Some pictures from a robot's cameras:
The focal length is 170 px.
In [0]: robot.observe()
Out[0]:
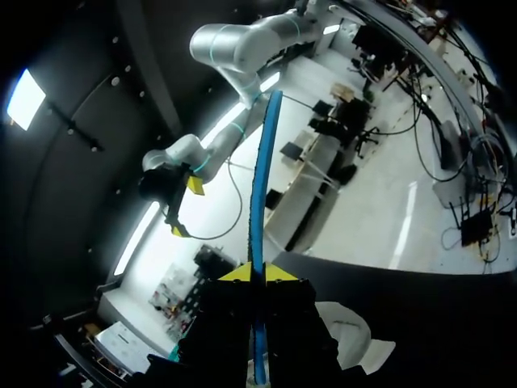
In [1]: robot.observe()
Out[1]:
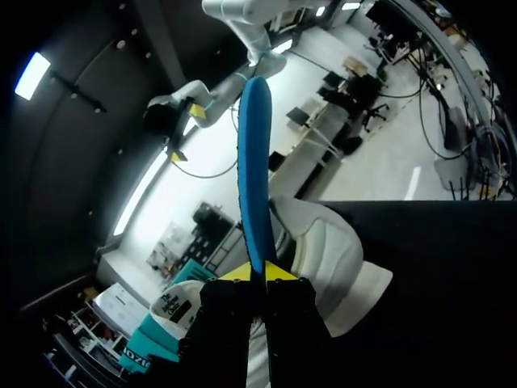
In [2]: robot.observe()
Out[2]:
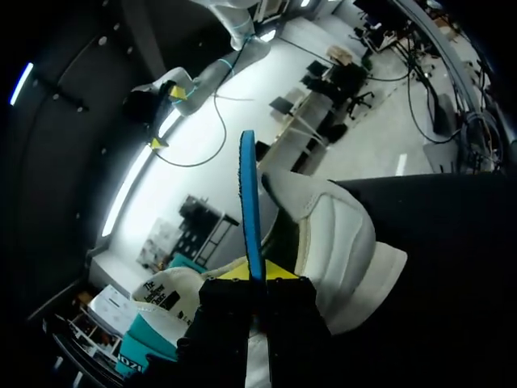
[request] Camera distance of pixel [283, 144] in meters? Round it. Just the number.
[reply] 3.1
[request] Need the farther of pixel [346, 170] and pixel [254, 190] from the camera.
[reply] pixel [346, 170]
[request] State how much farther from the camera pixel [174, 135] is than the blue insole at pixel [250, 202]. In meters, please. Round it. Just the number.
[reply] 2.7
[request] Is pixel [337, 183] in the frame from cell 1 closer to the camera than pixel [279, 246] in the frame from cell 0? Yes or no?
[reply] yes
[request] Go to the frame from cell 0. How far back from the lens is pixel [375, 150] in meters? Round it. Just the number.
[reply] 2.0
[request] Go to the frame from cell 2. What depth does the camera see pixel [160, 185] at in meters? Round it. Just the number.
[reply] 2.8
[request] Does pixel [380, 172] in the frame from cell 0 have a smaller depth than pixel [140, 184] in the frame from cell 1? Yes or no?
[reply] yes
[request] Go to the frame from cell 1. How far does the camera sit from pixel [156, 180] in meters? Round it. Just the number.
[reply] 2.9
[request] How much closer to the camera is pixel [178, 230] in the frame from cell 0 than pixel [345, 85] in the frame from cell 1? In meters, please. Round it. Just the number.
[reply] 2.6
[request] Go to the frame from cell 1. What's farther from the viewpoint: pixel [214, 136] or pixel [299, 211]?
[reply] pixel [214, 136]
